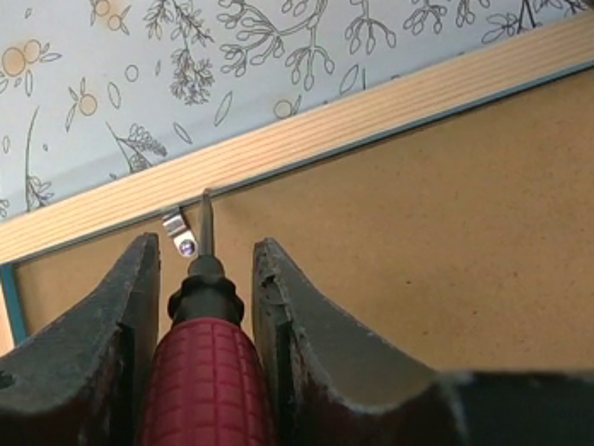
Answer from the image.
Need depth of pixel x=354, y=207 from the camera.
22.7 centimetres.

Given pixel x=543, y=70 and pixel x=72, y=419, return the one closer to the camera.
Pixel x=72, y=419.

I'm trying to tell which is farther from the camera, pixel x=174, y=134 or pixel x=495, y=238.
Pixel x=174, y=134.

please estimate depth for pixel x=183, y=178
23.1 centimetres.

Depth reading at pixel x=337, y=269?
22.8 centimetres.

